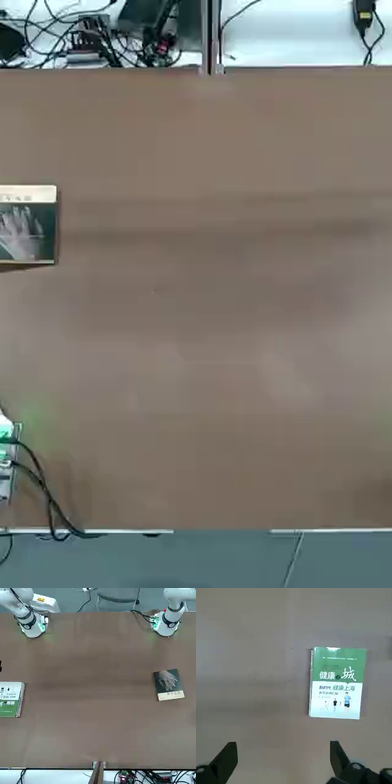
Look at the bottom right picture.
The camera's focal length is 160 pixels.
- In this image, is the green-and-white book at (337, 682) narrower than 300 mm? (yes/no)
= yes
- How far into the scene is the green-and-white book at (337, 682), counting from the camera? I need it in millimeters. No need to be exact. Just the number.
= 535
